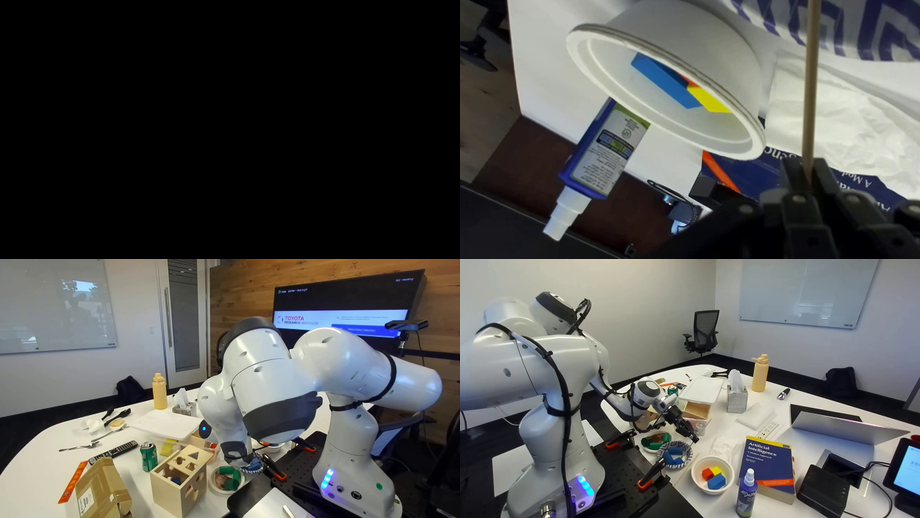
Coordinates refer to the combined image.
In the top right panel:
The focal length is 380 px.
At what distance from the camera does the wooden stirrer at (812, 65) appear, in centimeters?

15

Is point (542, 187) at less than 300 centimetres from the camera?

yes

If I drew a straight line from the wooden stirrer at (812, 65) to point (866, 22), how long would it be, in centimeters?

4

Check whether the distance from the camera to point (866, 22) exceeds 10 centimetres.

yes

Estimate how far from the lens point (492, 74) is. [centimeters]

178

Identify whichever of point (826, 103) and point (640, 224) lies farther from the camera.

point (640, 224)

